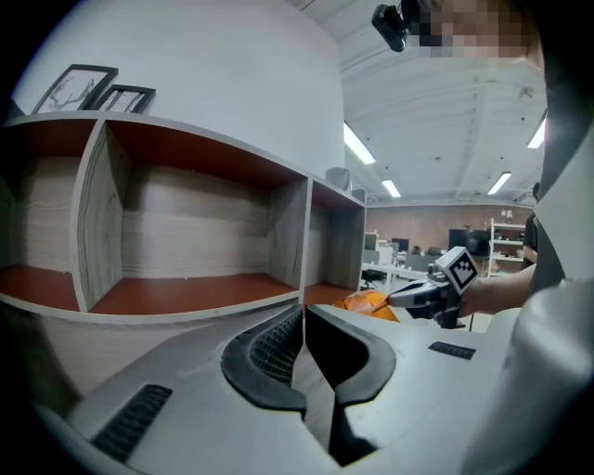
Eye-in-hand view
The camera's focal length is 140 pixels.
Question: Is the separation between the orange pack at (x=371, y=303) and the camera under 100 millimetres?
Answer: no

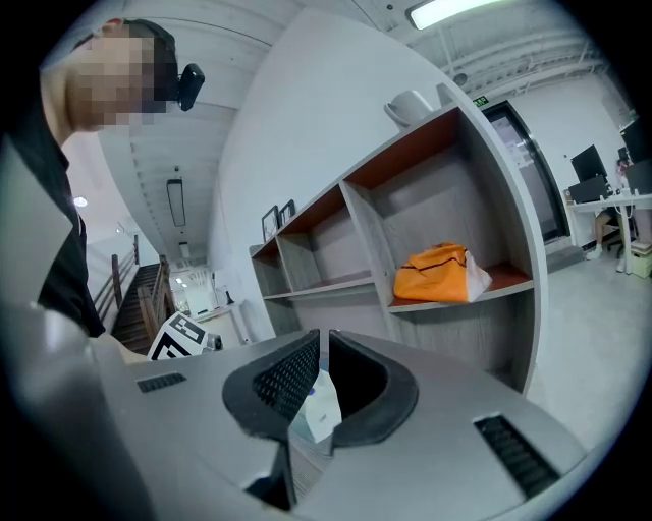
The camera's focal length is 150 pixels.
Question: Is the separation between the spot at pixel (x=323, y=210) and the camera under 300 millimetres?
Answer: no

